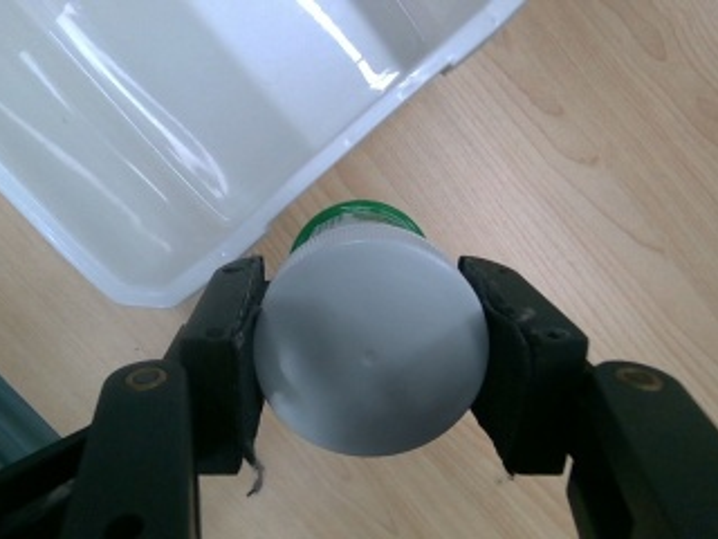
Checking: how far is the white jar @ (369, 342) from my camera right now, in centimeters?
8.3 centimeters
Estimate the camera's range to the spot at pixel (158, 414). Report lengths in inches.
2.4 inches
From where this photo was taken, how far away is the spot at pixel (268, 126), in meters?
0.262 meters
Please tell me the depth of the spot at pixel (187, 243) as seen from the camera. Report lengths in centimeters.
27.2 centimeters
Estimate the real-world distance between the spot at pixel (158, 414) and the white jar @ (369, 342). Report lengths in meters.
0.036 meters
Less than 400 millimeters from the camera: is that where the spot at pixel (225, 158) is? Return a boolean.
True
